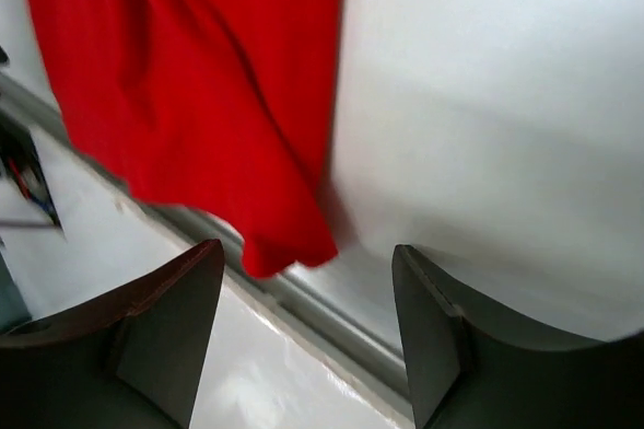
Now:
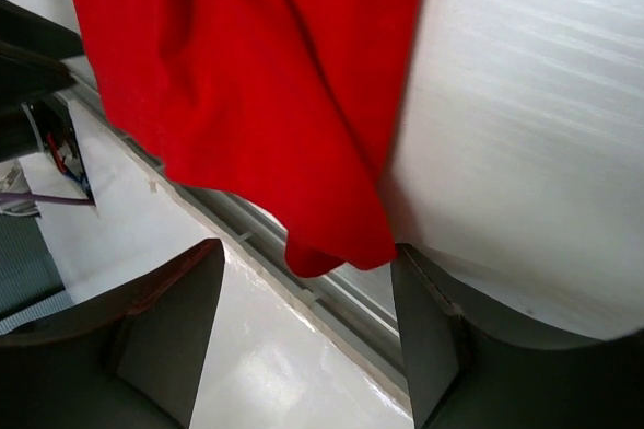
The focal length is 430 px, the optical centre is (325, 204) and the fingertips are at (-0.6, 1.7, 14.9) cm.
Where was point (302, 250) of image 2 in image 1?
[257, 254]
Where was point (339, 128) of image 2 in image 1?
[282, 145]
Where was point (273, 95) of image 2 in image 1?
[225, 119]
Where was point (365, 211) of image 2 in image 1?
[310, 216]
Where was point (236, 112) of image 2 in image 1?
[193, 134]
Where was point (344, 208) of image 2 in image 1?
[292, 215]
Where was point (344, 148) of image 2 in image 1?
[288, 162]
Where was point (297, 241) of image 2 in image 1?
[252, 246]
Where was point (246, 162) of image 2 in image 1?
[204, 178]
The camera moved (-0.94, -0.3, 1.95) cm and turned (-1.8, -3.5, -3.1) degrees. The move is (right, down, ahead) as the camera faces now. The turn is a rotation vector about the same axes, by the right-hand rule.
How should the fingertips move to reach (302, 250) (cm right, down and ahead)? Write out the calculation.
In image 1: (257, 254)
Lens distortion: small
With the camera's turn undone = (257, 254) rotated by (1.8, 3.5, 3.1) degrees = (282, 237)
Disparity in x = 282 - 302 = -20 px
Pixels from centre = 282 - 325 = -43 px
Depth = (focal length * move right - pixels from centre * move ahead) / disparity = (430 * (-0.94) - (-43) * 1.95) / (-20) = (-404.2 - (-83.85)) / (-20) = -320.35 / (-20) = 16.0 cm
Right of the camera = (x - centre x) * depth / focal length = (302 - 325) * 16.0 / 430 = -0.9 cm
Down from the camera = (y - centre y) * depth / focal length = (250 - 204) * 16.0 / 430 = 1.7 cm
From the fingertips = (right, down, depth) - fingertips = (-0.9, 1.7, 16.0) - (-0.6, 1.7, 14.9) = (-0.3, 0.0, 1.1) cm
Between the fingers? maybe
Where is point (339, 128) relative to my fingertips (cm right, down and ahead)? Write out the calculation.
In image 1: (282, 145)
Lens distortion: small
With the camera's turn undone = (282, 145) rotated by (1.8, 3.5, 3.1) degrees = (312, 130)
Disparity in x = 312 - 339 = -27 px
Pixels from centre = 312 - 325 = -13 px
Depth = (focal length * move right - pixels from centre * move ahead) / disparity = (430 * (-0.94) - (-13) * 1.95) / (-27) = (-404.2 - (-25.35)) / (-27) = -378.85 / (-27) = 14.0 cm
Right of the camera = (x - centre x) * depth / focal length = (339 - 325) * 14.0 / 430 = 0.5 cm
Down from the camera = (y - centre y) * depth / focal length = (128 - 204) * 14.0 / 430 = -2.5 cm
From the fingertips = (right, down, depth) - fingertips = (0.5, -2.5, 14.0) - (-0.6, 1.7, 14.9) = (1.1, -4.2, -0.9) cm
Between the fingers? no
